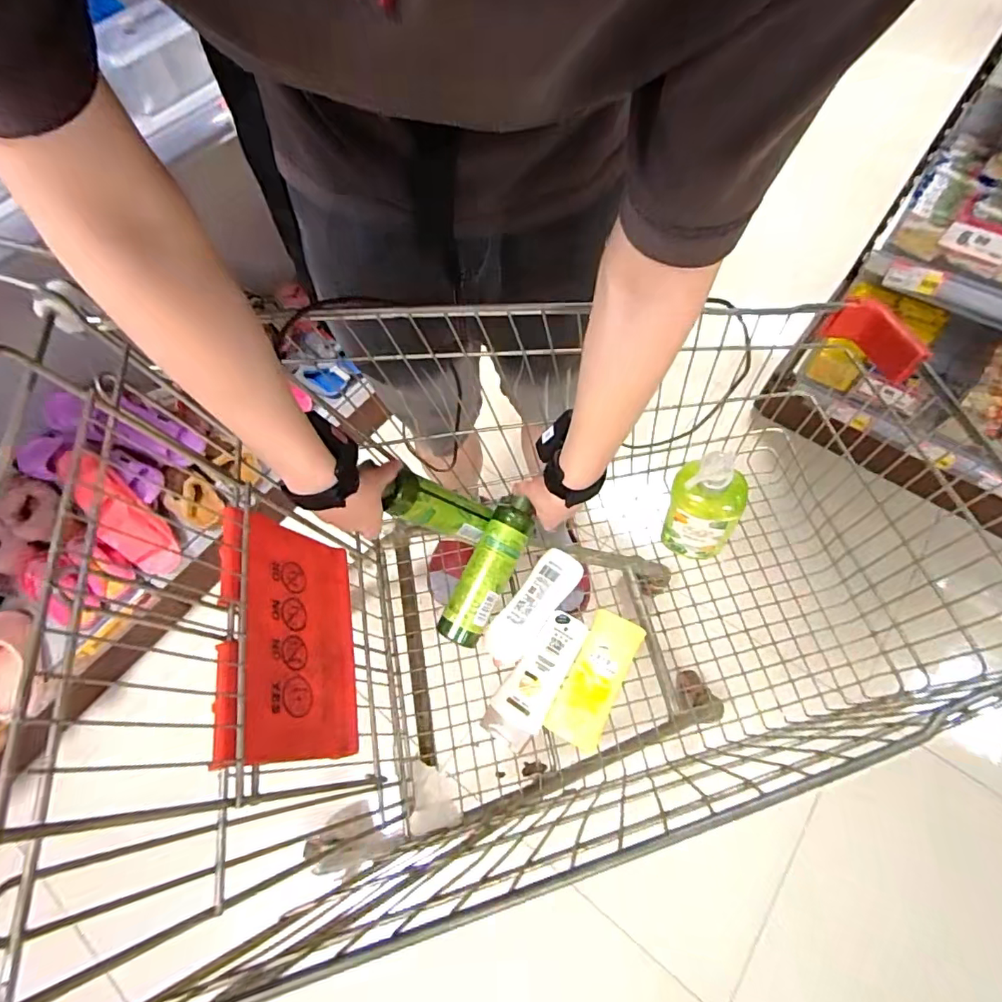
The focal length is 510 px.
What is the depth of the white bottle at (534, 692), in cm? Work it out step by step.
Opposite edges: (565, 613), (497, 749)
True size ≈ 19.5 cm
Size in the image = sqrt((565 - 497)^2 + (749 - 613)^2) = 152 px
Distance from the camera = focal length * true size / size in the image = 510 * 19.5 / 152 = 65.4 cm
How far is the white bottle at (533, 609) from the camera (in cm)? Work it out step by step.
Opposite edges: (571, 556), (492, 659)
True size ≈ 17.6 cm
Size in the image = sqrt((571 - 492)^2 + (659 - 556)^2) = 130 px
Distance from the camera = focal length * true size / size in the image = 510 * 17.6 / 130 = 69.0 cm
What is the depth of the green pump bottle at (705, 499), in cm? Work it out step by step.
Opposite edges: (707, 454), (707, 559)
True size ≈ 12.6 cm
Size in the image = 559 - 454 = 105 px
Distance from the camera = focal length * true size / size in the image = 510 * 12.6 / 105 = 61.2 cm
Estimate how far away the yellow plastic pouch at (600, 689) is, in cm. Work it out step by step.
Opposite edges: (625, 618), (567, 742)
True size ≈ 16.9 cm
Size in the image = sqrt((625 - 567)^2 + (742 - 618)^2) = 137 px
Distance from the camera = focal length * true size / size in the image = 510 * 16.9 / 137 = 62.9 cm
